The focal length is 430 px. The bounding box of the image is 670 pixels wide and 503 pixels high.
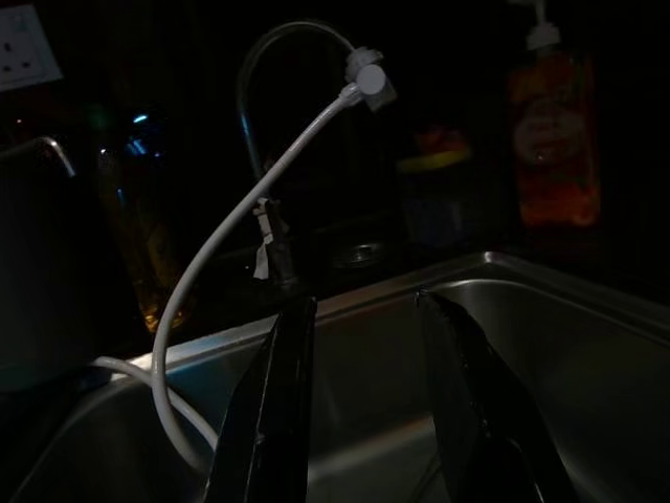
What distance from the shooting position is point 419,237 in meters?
0.596

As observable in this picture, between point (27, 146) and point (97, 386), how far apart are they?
10.30 inches

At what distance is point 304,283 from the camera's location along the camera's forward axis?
1.829 feet

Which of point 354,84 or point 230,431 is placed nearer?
point 230,431

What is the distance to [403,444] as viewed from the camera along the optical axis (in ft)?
1.664

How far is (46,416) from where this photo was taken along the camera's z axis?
42.2cm

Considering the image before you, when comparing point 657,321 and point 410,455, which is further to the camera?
point 410,455

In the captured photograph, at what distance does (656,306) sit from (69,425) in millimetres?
542

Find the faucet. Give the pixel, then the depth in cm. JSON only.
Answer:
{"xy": [245, 103], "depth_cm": 50.4}

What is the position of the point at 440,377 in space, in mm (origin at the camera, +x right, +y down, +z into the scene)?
(22, 27, 87)

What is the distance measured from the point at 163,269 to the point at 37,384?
0.574 ft

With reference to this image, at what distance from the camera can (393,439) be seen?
1.682 feet

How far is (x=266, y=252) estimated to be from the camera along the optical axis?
53.3cm

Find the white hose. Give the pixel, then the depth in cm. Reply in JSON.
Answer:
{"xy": [242, 210], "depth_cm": 44.6}

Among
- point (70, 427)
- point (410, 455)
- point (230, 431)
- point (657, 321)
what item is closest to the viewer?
point (230, 431)

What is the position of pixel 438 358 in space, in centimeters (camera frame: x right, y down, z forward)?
(2.3, 2.4, 9.0)

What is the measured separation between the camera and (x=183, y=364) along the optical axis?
19.12 inches

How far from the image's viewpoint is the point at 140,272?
50.2 centimetres

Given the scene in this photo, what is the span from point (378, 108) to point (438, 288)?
0.745 ft
